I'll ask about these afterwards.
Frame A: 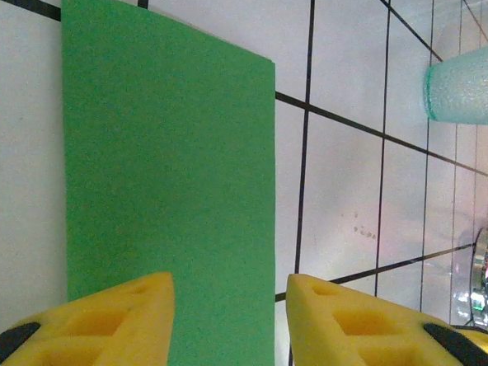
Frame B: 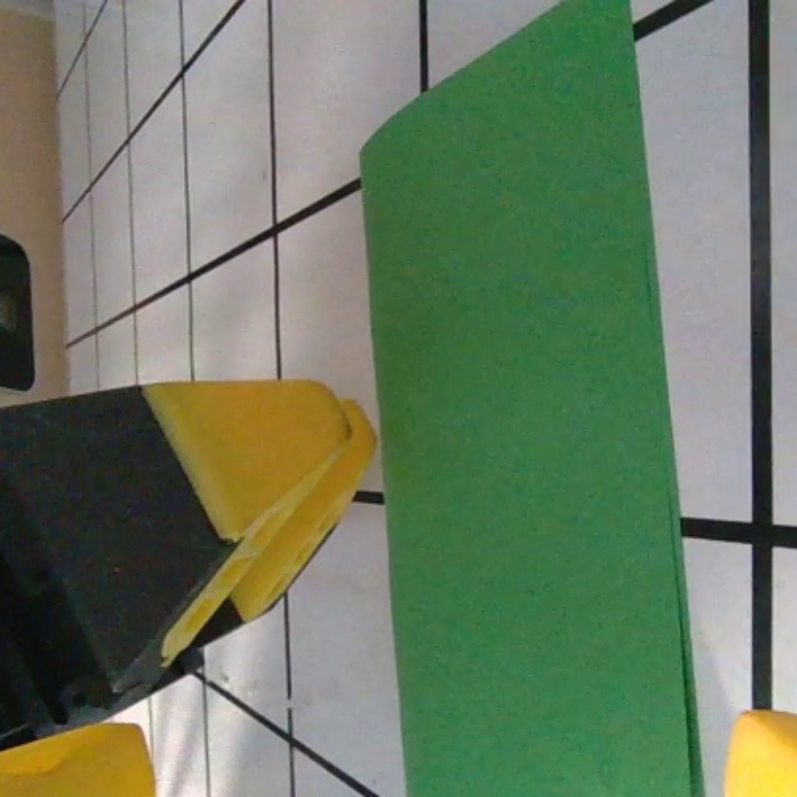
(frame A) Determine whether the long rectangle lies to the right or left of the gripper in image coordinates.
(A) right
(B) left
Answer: B
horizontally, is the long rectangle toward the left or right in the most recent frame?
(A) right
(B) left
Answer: A
